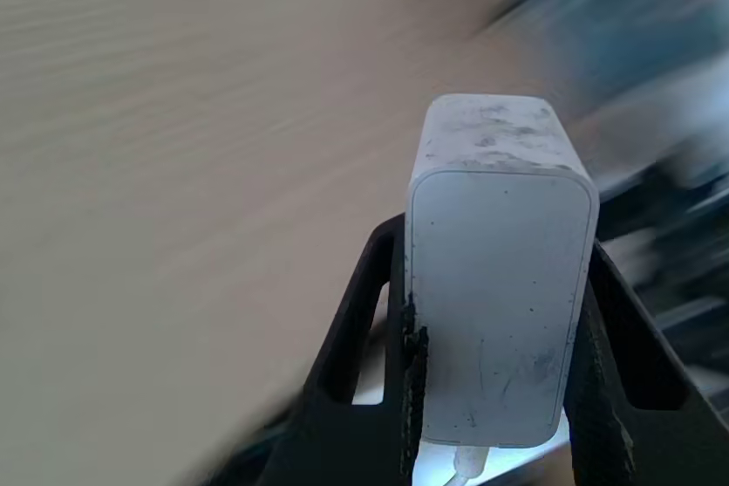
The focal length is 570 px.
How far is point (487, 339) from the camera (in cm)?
9.7
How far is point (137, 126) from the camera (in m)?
0.386
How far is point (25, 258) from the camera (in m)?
0.319
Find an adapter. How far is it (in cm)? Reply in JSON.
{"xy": [498, 288], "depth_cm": 9.2}
